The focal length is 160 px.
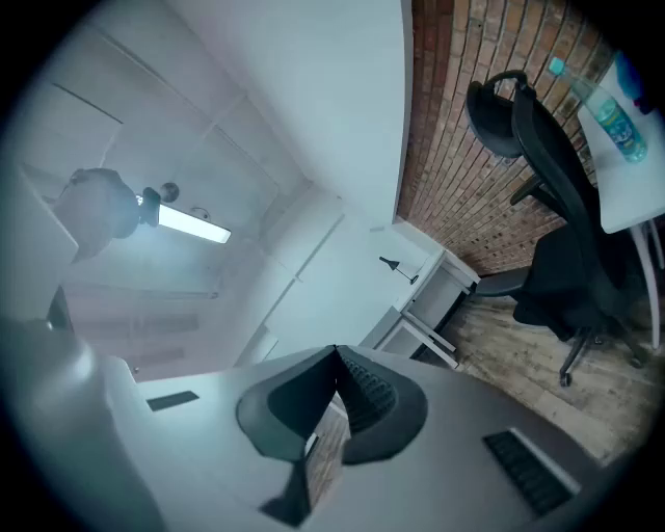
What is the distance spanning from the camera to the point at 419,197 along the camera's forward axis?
1.25 m

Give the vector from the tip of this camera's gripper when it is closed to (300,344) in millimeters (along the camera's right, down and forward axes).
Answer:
(-537, 1049, 1997)

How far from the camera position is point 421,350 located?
1.67m

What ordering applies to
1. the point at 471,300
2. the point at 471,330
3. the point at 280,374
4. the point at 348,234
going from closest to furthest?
1. the point at 280,374
2. the point at 471,330
3. the point at 471,300
4. the point at 348,234

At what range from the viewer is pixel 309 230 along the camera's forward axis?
7.359 feet

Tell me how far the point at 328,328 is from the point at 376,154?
2.00 metres

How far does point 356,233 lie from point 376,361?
2.11 meters

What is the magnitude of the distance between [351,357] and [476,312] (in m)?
1.87

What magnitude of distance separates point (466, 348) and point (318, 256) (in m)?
2.02

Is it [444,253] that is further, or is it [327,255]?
[327,255]

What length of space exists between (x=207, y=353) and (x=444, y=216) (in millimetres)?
4577

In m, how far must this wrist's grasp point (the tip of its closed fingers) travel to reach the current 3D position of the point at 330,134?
1.46

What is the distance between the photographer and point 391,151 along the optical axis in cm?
85.2

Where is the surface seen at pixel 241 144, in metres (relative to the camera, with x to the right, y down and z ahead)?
(-1.026, -1.310, 1.246)

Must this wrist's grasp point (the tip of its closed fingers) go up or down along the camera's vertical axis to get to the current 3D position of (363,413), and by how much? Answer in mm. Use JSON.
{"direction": "down", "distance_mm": 37}

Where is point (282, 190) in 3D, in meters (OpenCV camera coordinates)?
(-0.849, -1.174, 2.143)

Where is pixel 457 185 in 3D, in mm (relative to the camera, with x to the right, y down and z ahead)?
(797, -555, 824)

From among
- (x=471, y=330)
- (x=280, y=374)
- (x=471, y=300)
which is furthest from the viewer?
(x=471, y=300)

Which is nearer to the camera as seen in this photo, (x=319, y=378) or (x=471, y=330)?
(x=319, y=378)

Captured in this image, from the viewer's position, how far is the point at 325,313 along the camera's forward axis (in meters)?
2.07

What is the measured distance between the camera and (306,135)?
3.978ft

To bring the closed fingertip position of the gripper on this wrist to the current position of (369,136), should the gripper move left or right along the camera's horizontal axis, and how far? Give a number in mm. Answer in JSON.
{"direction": "right", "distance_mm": 211}

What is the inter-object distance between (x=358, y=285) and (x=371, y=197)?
107.5 centimetres

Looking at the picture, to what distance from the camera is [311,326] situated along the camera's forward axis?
2098 millimetres

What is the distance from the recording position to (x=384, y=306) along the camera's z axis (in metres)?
1.90

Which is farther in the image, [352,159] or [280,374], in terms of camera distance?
[352,159]

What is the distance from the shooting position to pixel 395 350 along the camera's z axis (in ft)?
5.73
